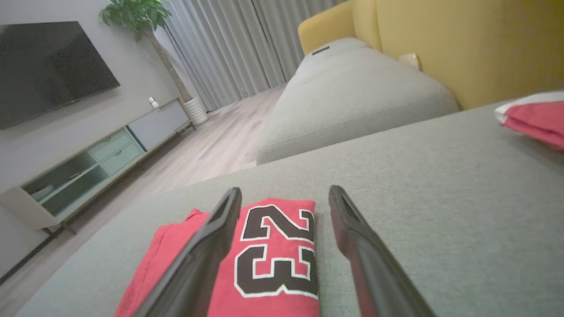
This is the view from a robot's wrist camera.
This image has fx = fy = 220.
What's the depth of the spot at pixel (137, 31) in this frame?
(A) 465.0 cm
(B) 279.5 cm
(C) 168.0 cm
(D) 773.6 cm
B

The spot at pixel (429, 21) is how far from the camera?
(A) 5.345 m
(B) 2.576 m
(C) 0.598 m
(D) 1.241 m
C

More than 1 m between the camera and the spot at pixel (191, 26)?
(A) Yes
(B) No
A

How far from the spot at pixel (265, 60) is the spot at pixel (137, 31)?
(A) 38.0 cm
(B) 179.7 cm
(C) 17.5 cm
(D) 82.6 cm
B

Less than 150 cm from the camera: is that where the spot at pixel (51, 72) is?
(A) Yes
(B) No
B

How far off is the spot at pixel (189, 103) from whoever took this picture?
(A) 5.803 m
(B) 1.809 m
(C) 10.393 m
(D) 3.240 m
D

